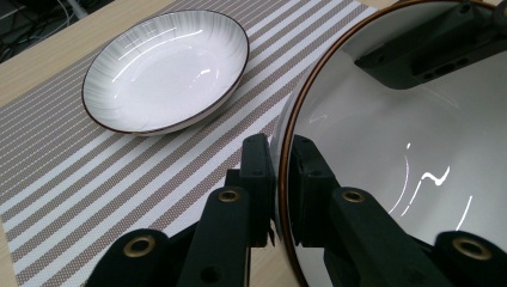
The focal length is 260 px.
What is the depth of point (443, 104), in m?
0.137
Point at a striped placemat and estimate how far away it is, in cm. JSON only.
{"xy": [97, 183], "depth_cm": 24.4}
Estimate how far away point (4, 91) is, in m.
0.347
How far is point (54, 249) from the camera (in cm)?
21.6
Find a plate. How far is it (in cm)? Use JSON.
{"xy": [164, 74], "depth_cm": 29.9}
